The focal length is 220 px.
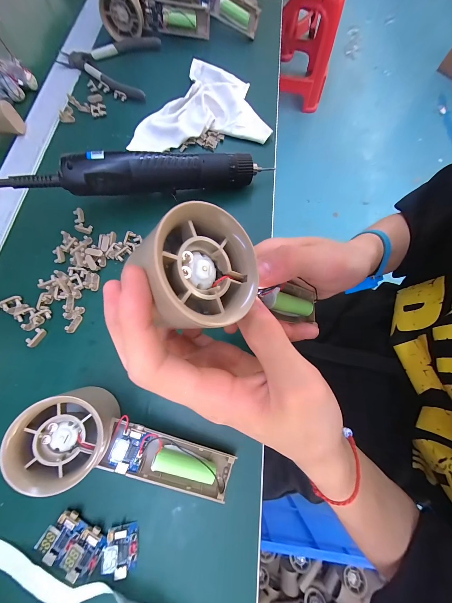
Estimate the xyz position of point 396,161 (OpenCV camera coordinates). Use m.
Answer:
(1.026, -0.844, 1.324)

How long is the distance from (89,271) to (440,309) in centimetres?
38.7

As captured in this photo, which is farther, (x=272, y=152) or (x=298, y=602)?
(x=298, y=602)

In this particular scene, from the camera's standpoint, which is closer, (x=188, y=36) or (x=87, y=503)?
(x=87, y=503)

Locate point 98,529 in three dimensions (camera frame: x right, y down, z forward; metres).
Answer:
(-0.101, 0.180, 0.174)

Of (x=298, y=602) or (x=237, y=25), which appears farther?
(x=298, y=602)

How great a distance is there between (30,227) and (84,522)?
11.59 inches

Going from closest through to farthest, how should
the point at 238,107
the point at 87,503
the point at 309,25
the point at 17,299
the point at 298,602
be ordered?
the point at 87,503, the point at 17,299, the point at 238,107, the point at 298,602, the point at 309,25

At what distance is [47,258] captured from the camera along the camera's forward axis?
0.241 metres

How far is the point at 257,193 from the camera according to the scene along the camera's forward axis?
298 millimetres

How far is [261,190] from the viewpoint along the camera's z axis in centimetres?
29.8

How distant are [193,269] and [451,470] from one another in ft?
0.920

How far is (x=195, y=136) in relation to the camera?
0.964 feet

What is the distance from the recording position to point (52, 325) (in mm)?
223

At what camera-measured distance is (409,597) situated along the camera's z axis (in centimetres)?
16.6

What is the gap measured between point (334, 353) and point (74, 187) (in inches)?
15.61

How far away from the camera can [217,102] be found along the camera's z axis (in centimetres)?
29.4

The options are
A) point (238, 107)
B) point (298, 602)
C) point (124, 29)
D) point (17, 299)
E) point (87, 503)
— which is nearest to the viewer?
point (87, 503)

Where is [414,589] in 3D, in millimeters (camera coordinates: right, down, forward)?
(143, 218, 167)

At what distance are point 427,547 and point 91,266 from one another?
393 millimetres

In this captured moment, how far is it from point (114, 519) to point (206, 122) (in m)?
0.440

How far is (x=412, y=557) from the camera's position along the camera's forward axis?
17.9cm

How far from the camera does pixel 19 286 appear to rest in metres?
0.230
